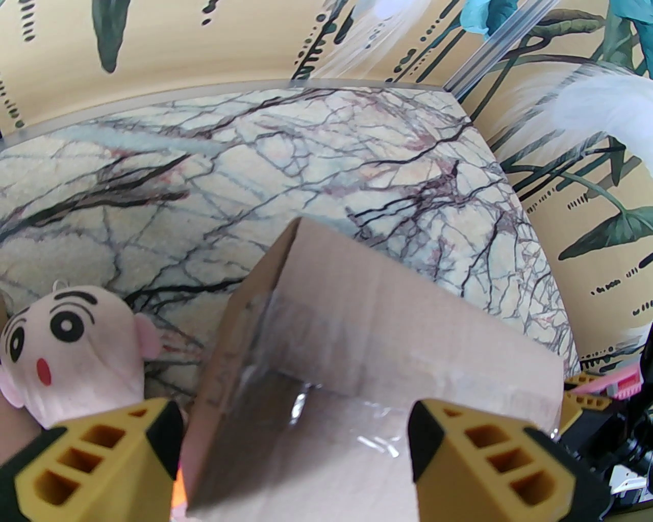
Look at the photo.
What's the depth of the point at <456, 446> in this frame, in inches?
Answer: 2.4
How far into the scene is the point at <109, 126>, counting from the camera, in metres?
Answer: 0.301
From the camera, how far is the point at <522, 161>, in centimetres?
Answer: 57.1
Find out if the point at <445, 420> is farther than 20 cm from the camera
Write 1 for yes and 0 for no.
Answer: 0
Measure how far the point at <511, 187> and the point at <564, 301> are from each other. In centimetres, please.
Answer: 28.3
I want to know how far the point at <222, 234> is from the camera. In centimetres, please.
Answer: 30.6
